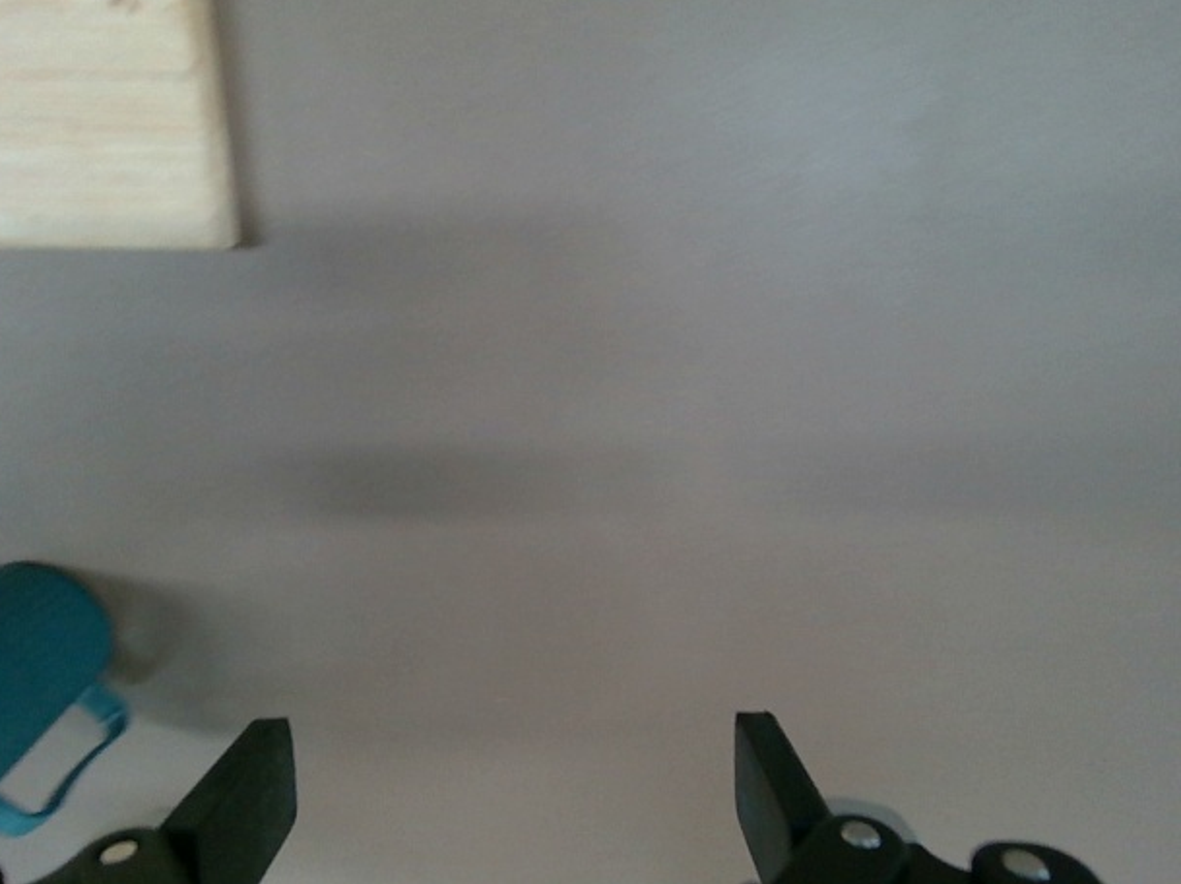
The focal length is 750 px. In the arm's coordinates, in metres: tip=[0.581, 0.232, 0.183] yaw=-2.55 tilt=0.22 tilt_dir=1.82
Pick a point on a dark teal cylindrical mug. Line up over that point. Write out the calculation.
Dark teal cylindrical mug: at (24, 631)
Spot straight below the gripper: (566, 460)
Offset right in the picture ≈ -0.238 m
Offset up in the picture ≈ -0.065 m
Picture right, in the arm's axes = (cos(yaw), sin(yaw)) = (cos(-2.55), sin(-2.55)) = (-0.830, -0.558)
Picture up, in the arm's axes = (-sin(yaw), cos(yaw)) = (0.558, -0.830)
Move = offset right × picture right + offset up × picture up = -0.238 × (-0.830, -0.558) + (-0.065) × (0.558, -0.830) = (0.161, 0.187) m
Target = tip + move = (0.581, 0.232) + (0.161, 0.187) = (0.742, 0.419) m
Length of the move = √(0.161² + 0.187²) = 0.247 m
Lined up already (within 0.02 m)? 0.247 ≥ 0.02, so no
